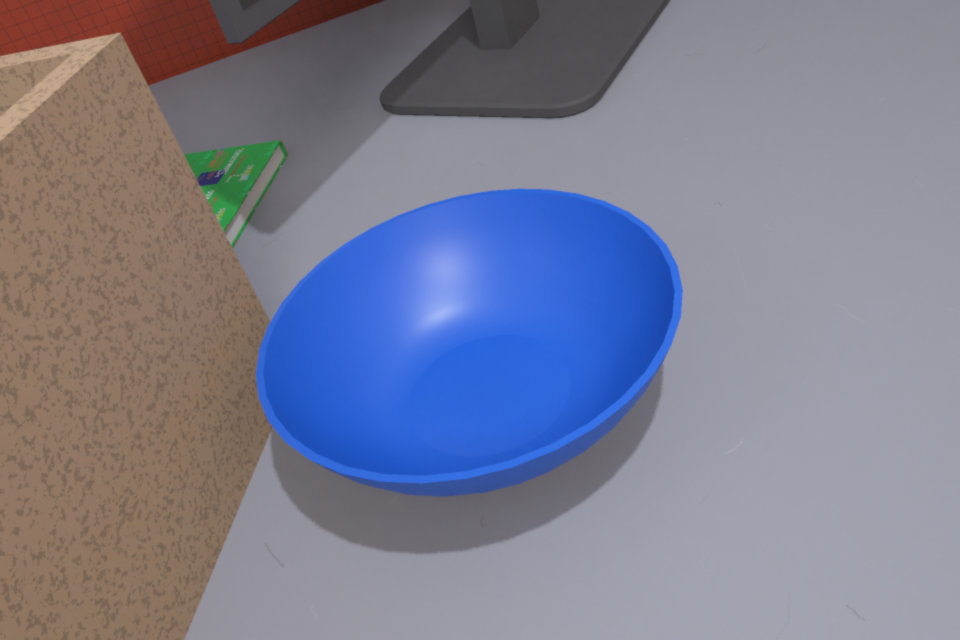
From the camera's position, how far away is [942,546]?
0.260 m

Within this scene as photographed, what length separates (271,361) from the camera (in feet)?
1.085

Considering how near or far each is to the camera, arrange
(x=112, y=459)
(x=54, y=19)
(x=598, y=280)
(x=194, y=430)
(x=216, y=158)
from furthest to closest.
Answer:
(x=54, y=19)
(x=216, y=158)
(x=598, y=280)
(x=194, y=430)
(x=112, y=459)

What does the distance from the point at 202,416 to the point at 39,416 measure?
0.271 feet

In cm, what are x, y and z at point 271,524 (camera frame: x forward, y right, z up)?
(32.9, -8.3, -8.2)

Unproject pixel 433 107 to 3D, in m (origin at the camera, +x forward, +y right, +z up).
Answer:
(0.569, -0.032, 0.147)

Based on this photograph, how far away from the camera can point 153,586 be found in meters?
0.284

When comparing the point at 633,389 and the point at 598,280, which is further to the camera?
the point at 598,280

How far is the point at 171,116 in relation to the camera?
0.688m

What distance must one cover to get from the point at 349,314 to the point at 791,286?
19.8 centimetres

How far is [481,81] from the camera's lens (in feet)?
1.892

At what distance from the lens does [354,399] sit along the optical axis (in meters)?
0.353

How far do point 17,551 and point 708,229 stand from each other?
0.320 m

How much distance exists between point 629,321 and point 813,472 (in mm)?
91

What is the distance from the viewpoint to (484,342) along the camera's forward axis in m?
0.377

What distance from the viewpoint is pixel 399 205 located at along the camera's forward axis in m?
0.494

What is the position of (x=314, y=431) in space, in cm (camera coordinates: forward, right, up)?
(31.8, -6.4, -4.3)

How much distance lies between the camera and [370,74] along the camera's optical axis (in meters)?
0.659

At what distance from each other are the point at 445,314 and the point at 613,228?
0.090 m

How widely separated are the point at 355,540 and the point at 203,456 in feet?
0.221

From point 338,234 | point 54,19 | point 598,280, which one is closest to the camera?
point 598,280

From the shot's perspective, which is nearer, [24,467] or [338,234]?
[24,467]

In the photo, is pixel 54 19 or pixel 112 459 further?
pixel 54 19
